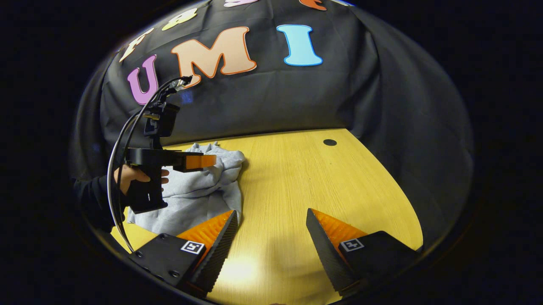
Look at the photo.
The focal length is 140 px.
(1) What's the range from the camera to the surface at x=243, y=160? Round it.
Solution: It's 43 cm away.
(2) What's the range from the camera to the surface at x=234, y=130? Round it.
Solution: It's 64 cm away.
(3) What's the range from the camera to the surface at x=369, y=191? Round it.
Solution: It's 28 cm away.
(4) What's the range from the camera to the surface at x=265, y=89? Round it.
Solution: It's 52 cm away.
